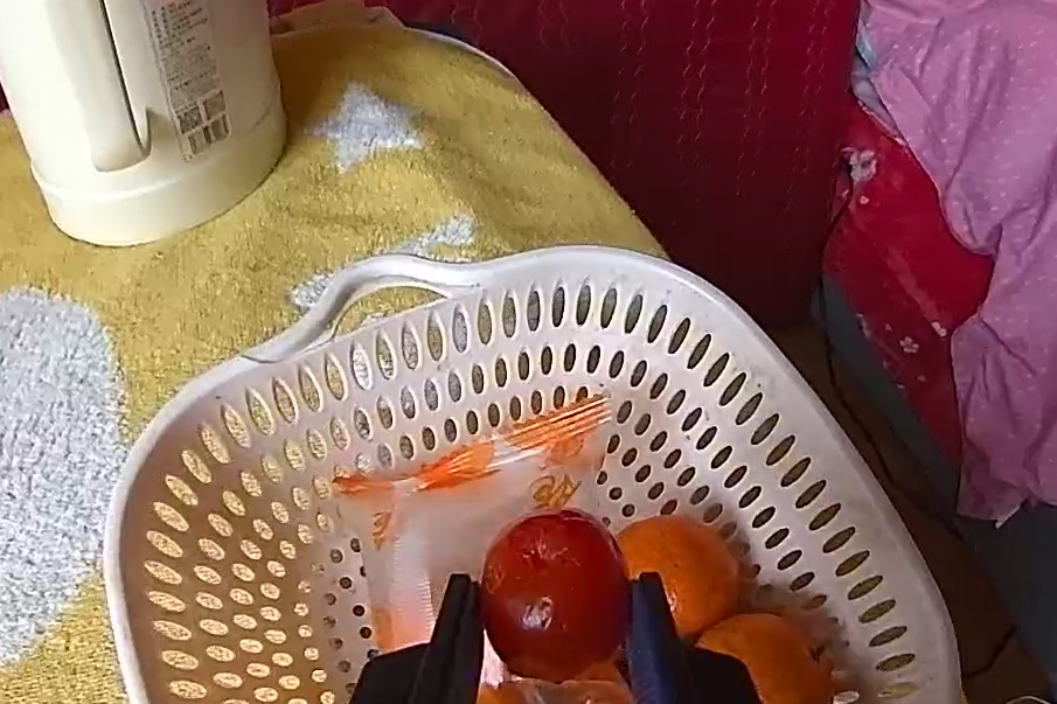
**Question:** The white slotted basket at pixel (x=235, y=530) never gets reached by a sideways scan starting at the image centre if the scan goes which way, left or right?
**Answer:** right

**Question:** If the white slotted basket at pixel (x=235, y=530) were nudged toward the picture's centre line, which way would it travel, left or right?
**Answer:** right

